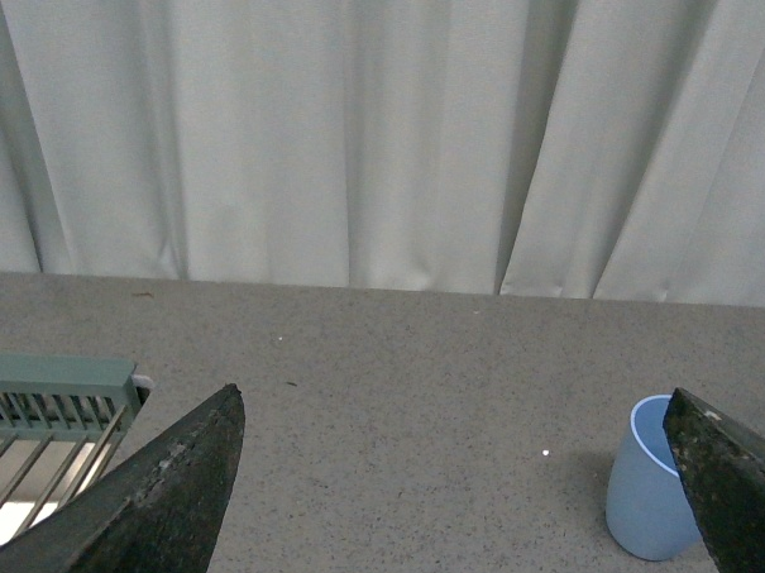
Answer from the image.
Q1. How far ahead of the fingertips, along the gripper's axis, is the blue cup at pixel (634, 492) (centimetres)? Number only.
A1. 16.0

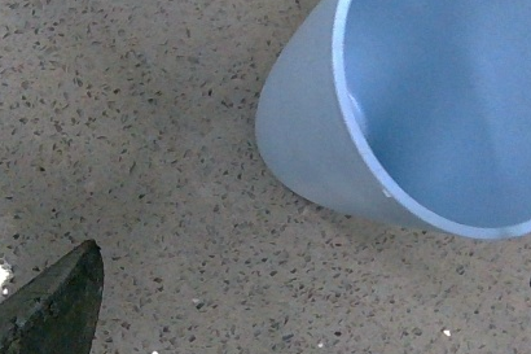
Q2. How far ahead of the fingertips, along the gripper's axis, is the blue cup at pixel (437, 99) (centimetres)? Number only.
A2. 9.8

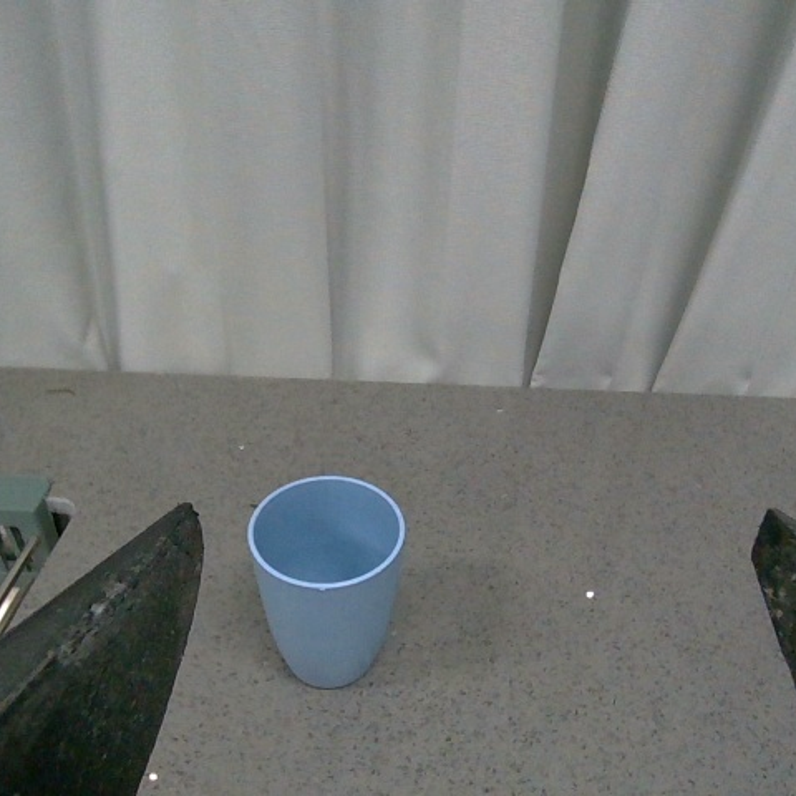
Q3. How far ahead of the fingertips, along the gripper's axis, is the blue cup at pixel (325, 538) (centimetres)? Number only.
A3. 22.4

